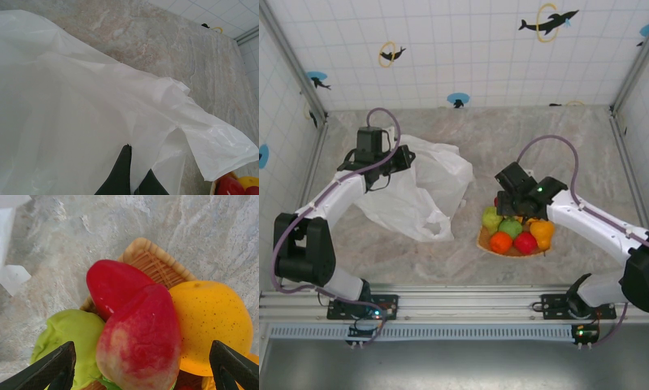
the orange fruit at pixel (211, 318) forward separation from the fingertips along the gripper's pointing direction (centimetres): 2.9
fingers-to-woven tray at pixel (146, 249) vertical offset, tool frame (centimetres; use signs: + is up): 3.4
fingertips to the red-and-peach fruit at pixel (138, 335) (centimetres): 0.8
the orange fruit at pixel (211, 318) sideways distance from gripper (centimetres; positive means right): 4.9
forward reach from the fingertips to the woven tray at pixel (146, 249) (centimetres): 9.9
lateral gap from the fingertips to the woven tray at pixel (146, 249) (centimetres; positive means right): 0.4
